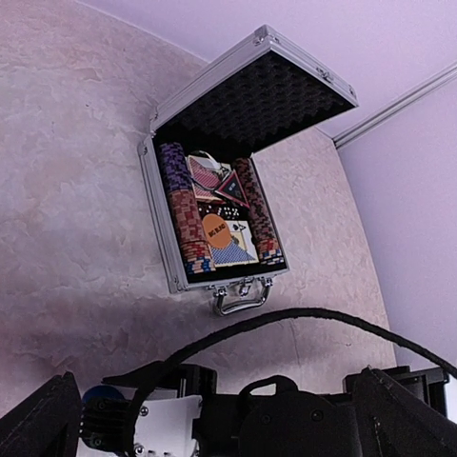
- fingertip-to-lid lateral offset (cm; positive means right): 6.0
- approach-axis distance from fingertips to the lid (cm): 32.8
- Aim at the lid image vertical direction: up
